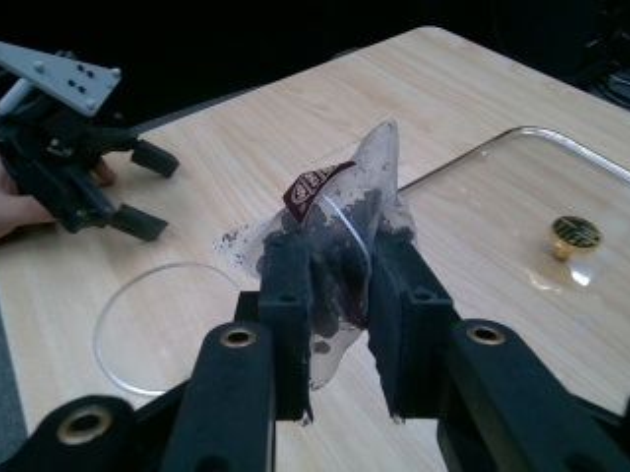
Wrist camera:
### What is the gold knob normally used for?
It is normally used as a handle for lifting or pulling something, such as a lid.

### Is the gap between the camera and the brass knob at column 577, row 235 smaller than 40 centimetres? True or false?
true

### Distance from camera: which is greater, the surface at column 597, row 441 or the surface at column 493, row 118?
the surface at column 493, row 118

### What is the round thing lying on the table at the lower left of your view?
It is a clear, transparent disc or ring with a thin rim.

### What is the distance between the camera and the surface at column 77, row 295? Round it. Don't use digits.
thirty-two centimetres

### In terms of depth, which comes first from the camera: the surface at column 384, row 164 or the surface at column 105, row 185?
the surface at column 384, row 164

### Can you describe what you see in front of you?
Your black gripper fingers are holding a translucent bag with dark contents and a maroon label above a light wood table, with a clear lid with a gold knob on the right, a clear round object on the left, and another gripper by a person's hand at the upper left.

